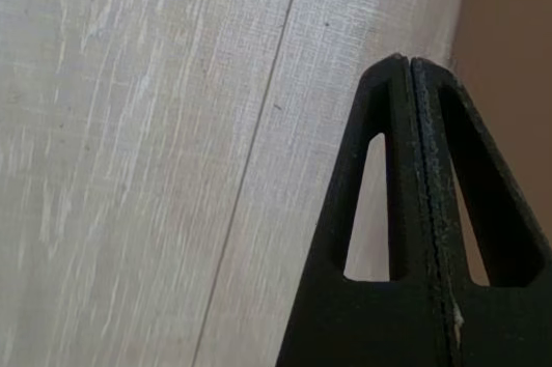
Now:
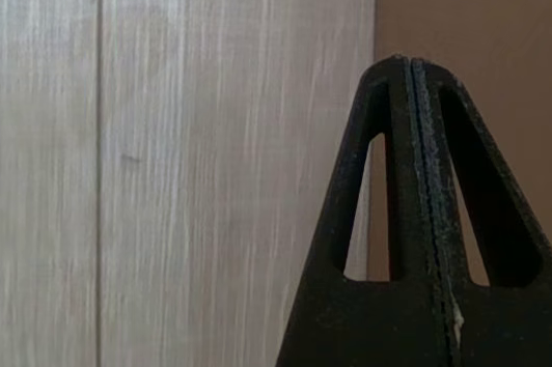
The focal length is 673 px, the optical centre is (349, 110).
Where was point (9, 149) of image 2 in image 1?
[226, 88]
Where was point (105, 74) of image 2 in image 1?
[277, 62]
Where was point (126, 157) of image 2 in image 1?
[276, 105]
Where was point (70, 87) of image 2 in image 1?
[260, 65]
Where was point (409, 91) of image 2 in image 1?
on the gripper
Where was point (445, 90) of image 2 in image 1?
on the gripper
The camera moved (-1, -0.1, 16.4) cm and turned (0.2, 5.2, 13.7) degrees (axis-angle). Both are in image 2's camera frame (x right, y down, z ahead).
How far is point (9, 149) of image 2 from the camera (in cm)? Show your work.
Same point in image 1: (226, 88)
Lens distortion: small
Corrected for the turn = (226, 88) rotated by (-0.2, -5.2, -13.7) degrees = (161, 128)
Parallax in x = 161 - 9 = 152 px
Pixels from centre = 161 - 349 = -188 px
Depth = (focal length * move right - pixels from centre * move ahead) / parallax = (673 * (-1) - (-188) * 16.4) / 152 = (-673 - (-3083.2)) / 152 = 2410.2 / 152 = 15.9 cm
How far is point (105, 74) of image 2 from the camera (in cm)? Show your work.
Same point in image 1: (277, 62)
Lens distortion: small
Corrected for the turn = (277, 62) rotated by (-0.2, -5.2, -13.7) degrees = (206, 90)
Parallax in x = 206 - 105 = 101 px
Pixels from centre = 206 - 349 = -143 px
Depth = (focal length * move right - pixels from centre * move ahead) / parallax = (673 * (-1) - (-143) * 16.4) / 101 = (-673 - (-2345.2)) / 101 = 1672.2 / 101 = 16.6 cm
